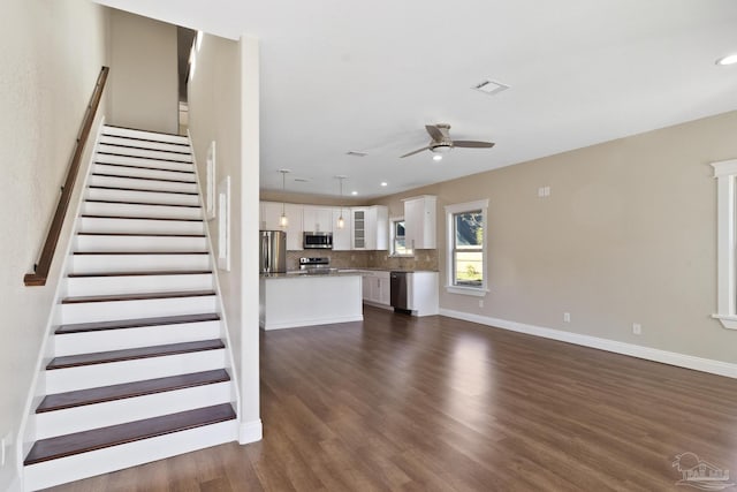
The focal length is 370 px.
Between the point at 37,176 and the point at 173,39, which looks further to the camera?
the point at 173,39

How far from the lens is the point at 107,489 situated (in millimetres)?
1938

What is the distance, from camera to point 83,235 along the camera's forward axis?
11.0 feet

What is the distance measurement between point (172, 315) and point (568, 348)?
4639 mm

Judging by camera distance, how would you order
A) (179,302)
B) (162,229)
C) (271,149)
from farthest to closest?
(271,149) > (162,229) > (179,302)

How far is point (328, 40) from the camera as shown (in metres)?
2.50

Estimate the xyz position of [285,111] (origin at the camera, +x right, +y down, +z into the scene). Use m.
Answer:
(-0.86, -1.39, 3.77)

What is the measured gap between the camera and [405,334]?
5.57 metres

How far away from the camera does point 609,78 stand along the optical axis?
9.89ft

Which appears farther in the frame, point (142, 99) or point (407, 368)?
point (142, 99)

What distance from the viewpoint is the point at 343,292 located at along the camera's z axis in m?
6.48

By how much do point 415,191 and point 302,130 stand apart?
4207 millimetres

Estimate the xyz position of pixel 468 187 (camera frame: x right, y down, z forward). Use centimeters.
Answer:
(184, -108, 674)

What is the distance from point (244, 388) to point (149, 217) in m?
2.56

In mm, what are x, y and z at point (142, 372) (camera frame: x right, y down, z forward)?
(-1575, 881, 2541)

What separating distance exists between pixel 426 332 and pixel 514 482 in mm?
3755

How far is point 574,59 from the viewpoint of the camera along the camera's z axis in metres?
2.71

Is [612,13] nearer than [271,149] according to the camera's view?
Yes

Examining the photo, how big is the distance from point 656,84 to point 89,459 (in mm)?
4885

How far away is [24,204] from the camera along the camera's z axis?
1.97m

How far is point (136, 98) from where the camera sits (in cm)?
651

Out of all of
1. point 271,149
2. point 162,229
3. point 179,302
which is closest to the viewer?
point 179,302

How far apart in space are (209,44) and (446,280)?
5.39 meters
